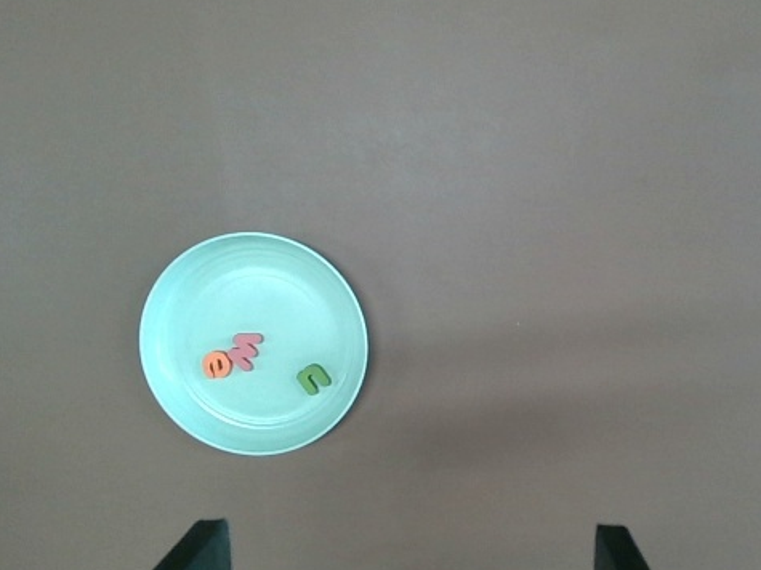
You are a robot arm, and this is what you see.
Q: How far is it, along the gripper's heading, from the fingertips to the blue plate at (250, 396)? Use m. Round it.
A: approximately 0.40 m
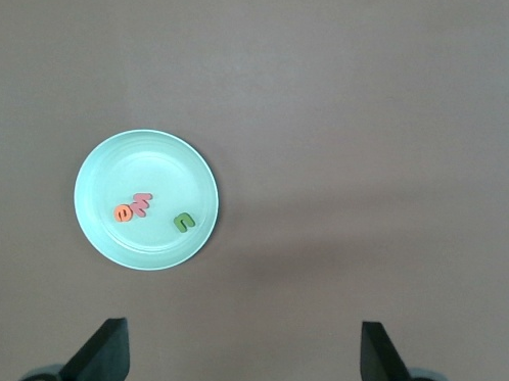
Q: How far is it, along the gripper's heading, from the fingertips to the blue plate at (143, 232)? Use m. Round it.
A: approximately 0.40 m
